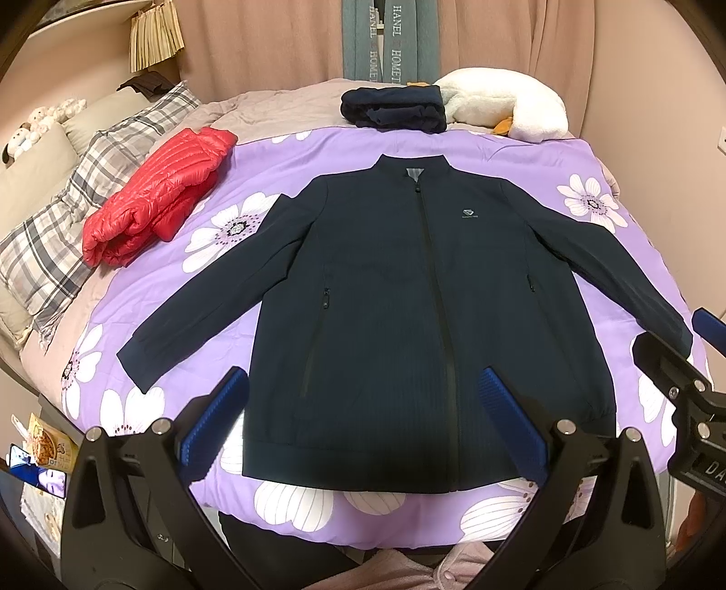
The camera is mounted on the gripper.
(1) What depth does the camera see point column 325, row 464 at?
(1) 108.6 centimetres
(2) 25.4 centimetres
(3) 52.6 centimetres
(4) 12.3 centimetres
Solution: 2
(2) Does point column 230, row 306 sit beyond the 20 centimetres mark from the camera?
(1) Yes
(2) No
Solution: 1
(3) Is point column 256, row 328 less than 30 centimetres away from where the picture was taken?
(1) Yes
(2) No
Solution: 2
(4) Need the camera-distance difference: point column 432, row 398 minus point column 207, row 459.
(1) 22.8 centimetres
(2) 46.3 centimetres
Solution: 1
